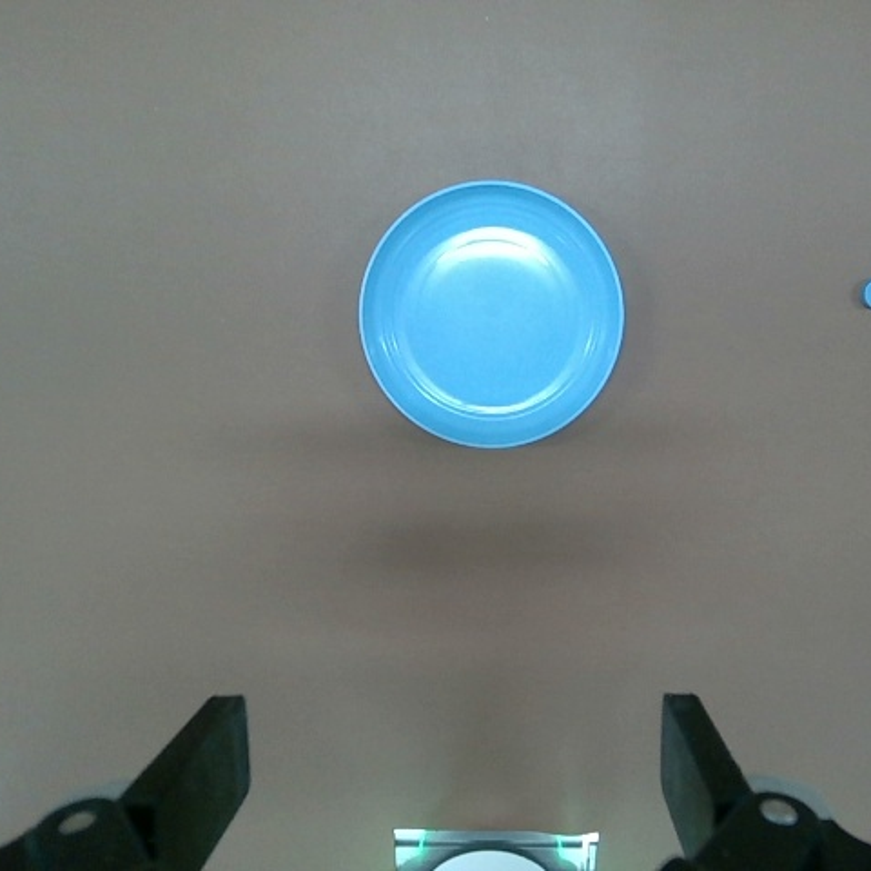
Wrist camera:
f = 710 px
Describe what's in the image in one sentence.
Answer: A shiny blue plate sits on a plain brownish-grey surface, with two dark gripper fingers at the bottom corners and a small blue object cut off at the right edge.
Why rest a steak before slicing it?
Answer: So it keeps more juice
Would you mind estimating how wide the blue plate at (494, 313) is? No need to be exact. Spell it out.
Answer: twenty centimetres
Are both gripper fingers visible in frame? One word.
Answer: Yes
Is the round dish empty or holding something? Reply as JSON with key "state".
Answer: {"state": "empty"}
